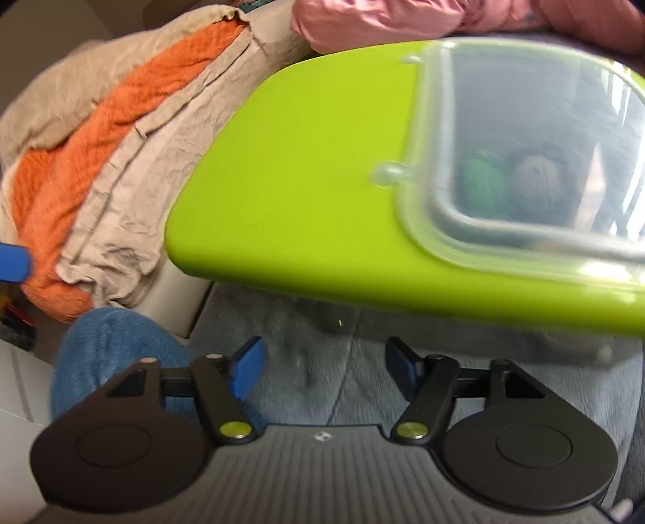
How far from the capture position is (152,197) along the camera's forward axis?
542 millimetres

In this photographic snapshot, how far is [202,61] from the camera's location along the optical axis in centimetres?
56.7

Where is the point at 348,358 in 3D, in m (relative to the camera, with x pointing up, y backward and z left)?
(-0.072, -0.247, -0.020)

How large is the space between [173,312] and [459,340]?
0.636m

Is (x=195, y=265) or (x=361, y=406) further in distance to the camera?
(x=361, y=406)

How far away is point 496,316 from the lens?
0.323ft

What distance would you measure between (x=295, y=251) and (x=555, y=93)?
7.17 inches

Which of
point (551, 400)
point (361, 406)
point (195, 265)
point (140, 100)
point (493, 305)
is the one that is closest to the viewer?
point (551, 400)

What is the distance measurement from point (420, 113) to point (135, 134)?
583 millimetres

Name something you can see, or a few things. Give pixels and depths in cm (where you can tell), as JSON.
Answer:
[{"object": "desk", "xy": [315, 177], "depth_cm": 14.5}, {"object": "clear lid", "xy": [536, 153]}, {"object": "blue fuzzy cloth", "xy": [113, 355]}]

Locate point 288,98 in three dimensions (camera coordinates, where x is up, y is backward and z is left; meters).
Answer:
(0.131, -0.200, 0.027)

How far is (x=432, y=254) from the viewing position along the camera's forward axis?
10.6 centimetres

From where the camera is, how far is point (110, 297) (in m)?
0.492

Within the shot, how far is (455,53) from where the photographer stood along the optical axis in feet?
0.540

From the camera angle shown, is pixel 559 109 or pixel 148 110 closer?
pixel 559 109

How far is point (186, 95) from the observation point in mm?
556

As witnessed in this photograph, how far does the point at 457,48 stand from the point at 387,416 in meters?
0.292

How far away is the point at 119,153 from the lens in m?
0.456
